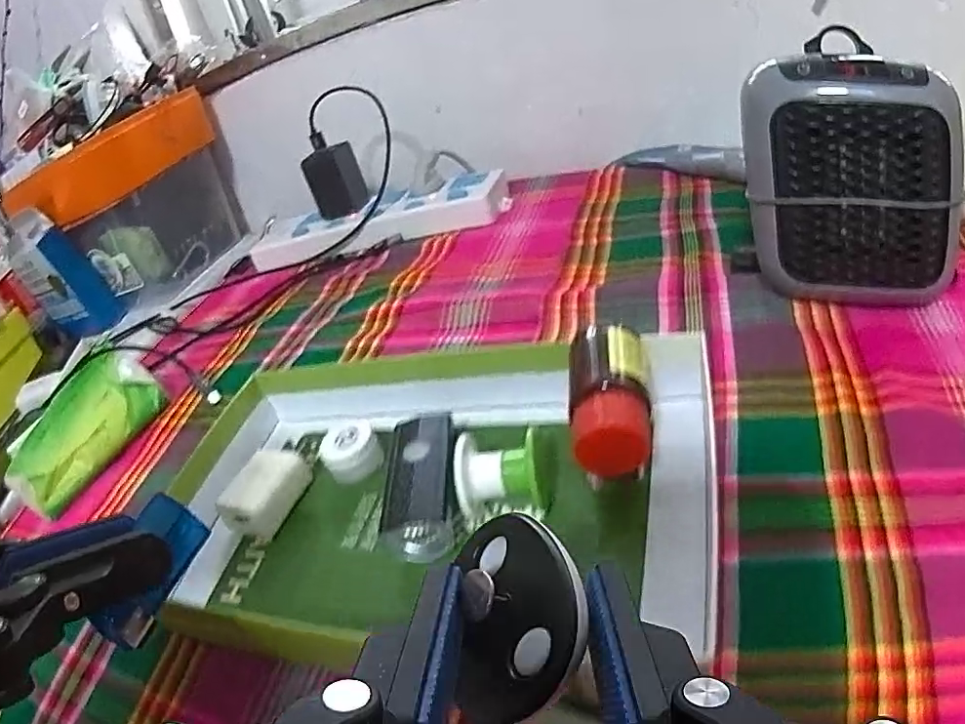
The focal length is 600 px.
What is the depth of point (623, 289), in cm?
34.1
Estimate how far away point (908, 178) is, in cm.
22.4
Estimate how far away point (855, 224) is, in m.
0.249
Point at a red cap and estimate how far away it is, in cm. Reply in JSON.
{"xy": [611, 422], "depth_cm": 20.0}
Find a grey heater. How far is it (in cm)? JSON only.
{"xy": [850, 140], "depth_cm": 22.4}
